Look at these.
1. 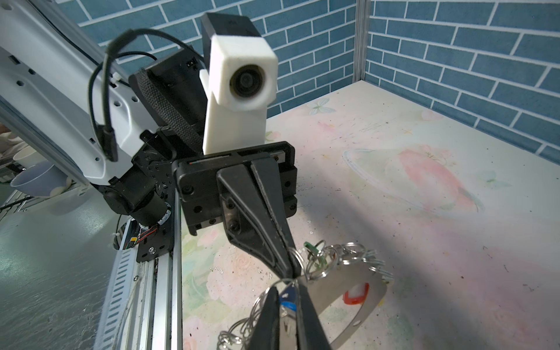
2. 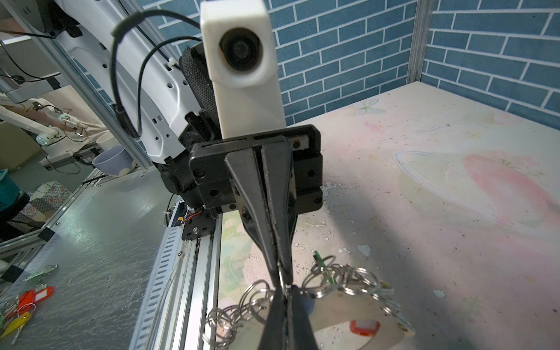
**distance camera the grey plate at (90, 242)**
19.5 inches

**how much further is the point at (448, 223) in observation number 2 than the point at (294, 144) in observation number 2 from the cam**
6.5 inches

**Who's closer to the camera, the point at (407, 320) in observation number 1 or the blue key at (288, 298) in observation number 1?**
the blue key at (288, 298) in observation number 1

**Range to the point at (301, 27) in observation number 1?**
24.6 inches

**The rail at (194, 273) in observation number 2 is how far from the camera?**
14.5 inches

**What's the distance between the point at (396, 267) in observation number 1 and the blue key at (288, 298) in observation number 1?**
11.4 inches

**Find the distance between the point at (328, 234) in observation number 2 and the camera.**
13.8 inches

